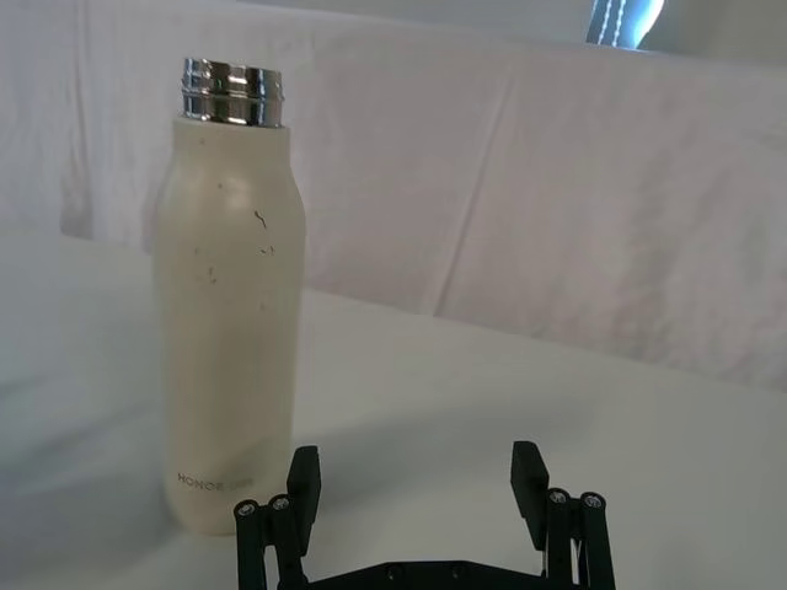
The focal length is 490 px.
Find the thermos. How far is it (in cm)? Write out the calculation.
Pixel: (231, 320)
Edge pixels: (156, 296), (300, 296)
Span in pixels = 300 − 156 = 144 px
True span ≈ 6.2 cm
Depth = focal length × true span / span in pixels = 490 × 6.2 / 144 = 21.1 cm
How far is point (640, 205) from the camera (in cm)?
52.5
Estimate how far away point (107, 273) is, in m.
0.548
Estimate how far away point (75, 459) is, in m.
0.286
